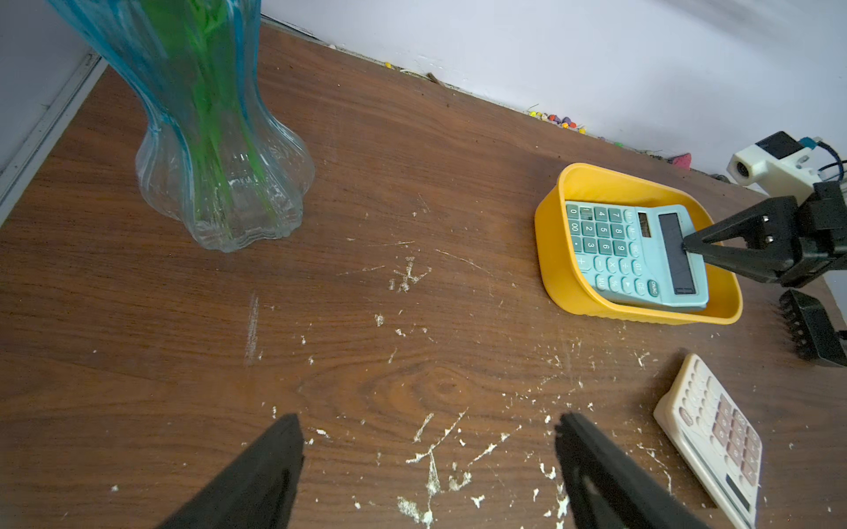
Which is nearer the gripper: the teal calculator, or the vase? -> The vase sits closer.
